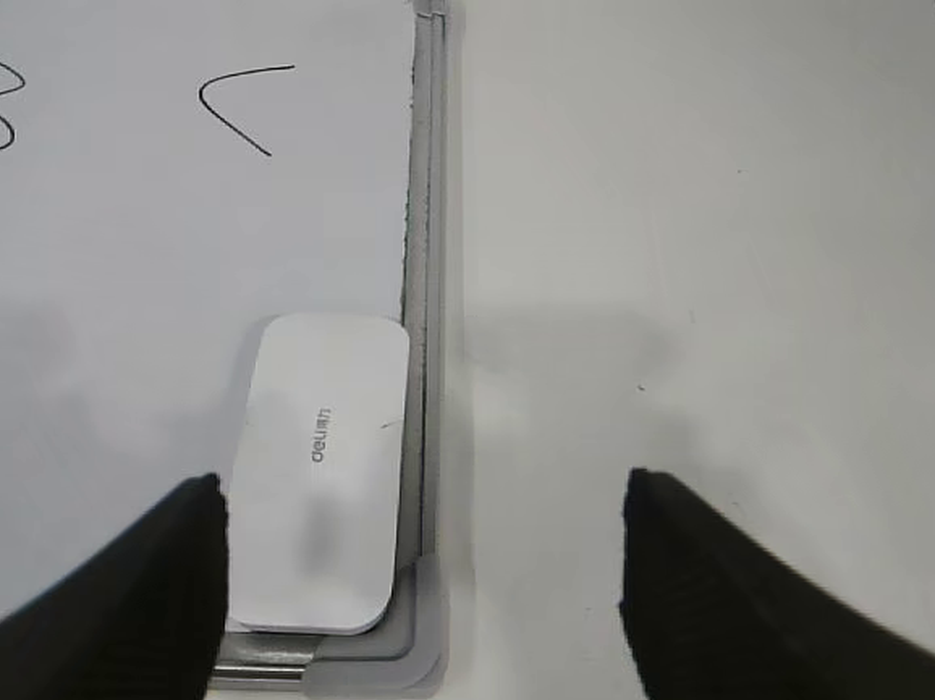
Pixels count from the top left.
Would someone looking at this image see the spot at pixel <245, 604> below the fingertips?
yes
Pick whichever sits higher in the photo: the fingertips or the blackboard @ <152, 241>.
the blackboard @ <152, 241>
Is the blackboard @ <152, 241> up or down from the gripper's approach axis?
down
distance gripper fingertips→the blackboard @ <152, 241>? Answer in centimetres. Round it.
approximately 32 cm
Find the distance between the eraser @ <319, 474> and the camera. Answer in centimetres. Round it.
approximately 29 cm
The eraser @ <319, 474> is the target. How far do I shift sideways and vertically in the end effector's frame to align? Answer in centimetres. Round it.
left by 4 cm, then down by 9 cm
